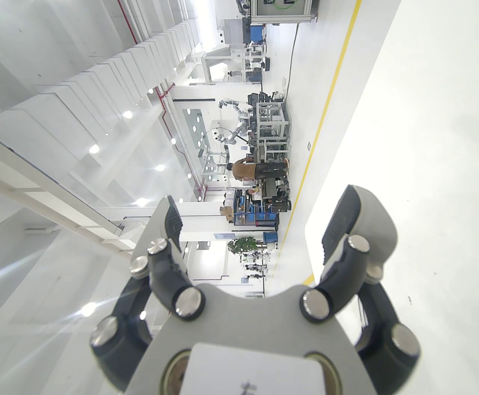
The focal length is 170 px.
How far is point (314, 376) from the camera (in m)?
0.043
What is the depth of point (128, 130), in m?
4.455
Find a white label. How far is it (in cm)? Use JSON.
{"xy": [217, 369], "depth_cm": 4.5}
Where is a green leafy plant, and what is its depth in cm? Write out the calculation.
Pixel: (243, 244)
Opposite edges: (228, 248), (256, 242)
Size in the image = √((256 - 228)² + (248 - 242)²) = 29 px
Actual size ≈ 106.4 cm
Depth = focal length · actual size / size in the image = 170 · 106.4 / 29 = 623.7 cm
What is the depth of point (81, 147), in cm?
283.1
